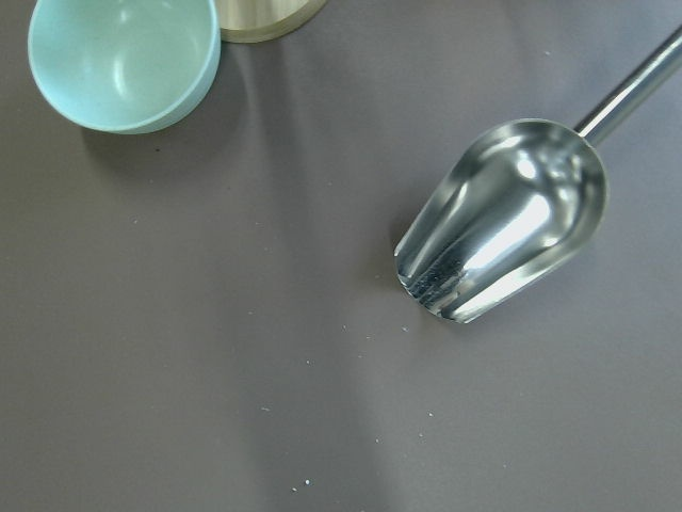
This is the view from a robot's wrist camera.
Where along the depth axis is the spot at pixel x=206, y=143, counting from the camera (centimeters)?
38.1 cm.

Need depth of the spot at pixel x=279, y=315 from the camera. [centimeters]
36.7 cm.

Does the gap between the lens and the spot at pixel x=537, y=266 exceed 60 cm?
No.

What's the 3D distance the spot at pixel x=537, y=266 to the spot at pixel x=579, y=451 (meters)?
0.134 m.

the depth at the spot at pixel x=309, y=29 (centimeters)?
37.7 cm.

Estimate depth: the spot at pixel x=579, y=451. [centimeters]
34.0 cm.

